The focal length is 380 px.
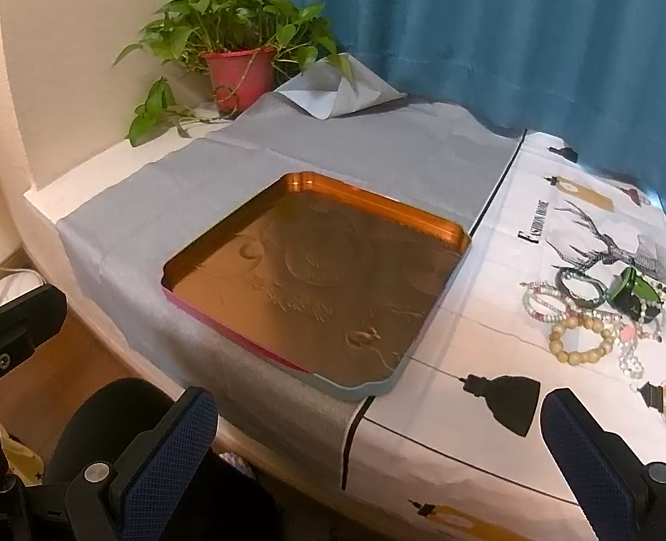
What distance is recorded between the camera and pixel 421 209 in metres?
0.463

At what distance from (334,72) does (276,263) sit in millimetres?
467

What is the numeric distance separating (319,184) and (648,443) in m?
0.470

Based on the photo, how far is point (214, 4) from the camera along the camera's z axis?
0.502 metres

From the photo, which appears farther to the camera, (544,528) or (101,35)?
(101,35)

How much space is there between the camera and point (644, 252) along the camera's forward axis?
413 mm

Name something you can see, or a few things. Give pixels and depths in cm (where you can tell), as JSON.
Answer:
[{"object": "empty copper tray", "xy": [442, 229], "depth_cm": 42.0}, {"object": "wooden bead bracelet", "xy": [580, 344]}]

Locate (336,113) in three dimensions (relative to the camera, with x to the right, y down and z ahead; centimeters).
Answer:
(0.2, -30.0, 69.1)

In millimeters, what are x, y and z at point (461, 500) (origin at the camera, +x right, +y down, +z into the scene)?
(90, 169, 233)

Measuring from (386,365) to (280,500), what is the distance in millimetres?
528

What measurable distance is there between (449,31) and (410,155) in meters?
0.316

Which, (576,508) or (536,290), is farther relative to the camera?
(536,290)

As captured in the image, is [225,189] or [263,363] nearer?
[263,363]

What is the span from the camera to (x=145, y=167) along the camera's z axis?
1.830 ft

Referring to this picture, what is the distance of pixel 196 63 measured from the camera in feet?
2.133

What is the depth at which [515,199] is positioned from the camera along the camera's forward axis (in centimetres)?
49.5

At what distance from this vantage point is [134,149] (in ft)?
2.060

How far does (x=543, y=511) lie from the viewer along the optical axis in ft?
0.656
